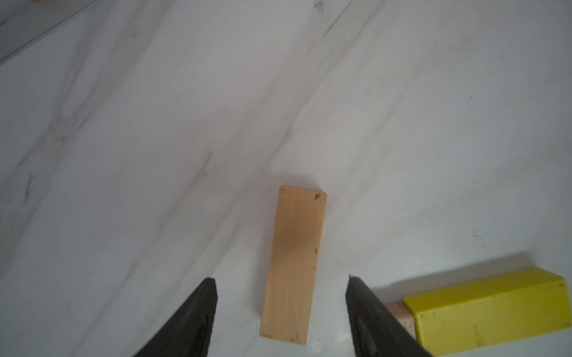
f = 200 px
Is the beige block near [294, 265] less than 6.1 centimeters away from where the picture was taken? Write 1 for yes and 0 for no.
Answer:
0
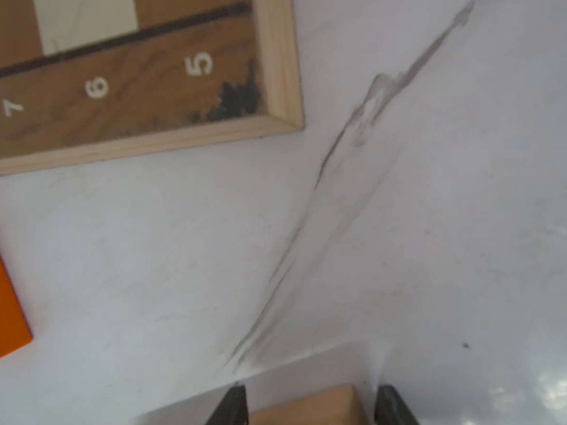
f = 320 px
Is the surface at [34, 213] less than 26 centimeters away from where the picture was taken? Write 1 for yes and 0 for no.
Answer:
1
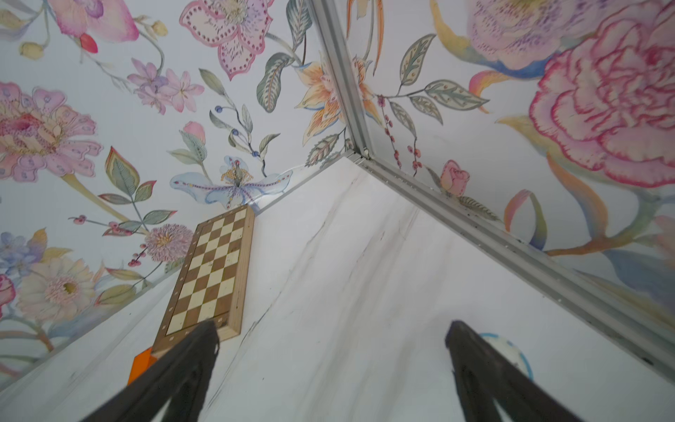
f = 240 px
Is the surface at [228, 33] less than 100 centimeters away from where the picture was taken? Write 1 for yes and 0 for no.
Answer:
1
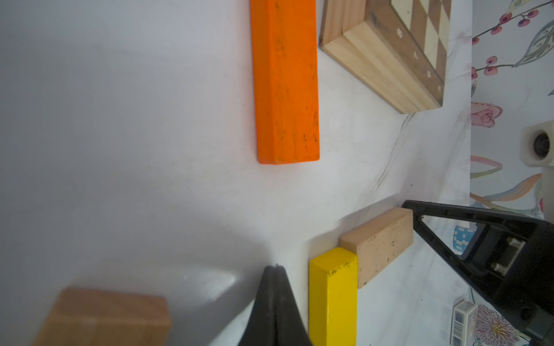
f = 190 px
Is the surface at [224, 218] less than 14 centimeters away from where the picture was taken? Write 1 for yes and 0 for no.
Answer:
1
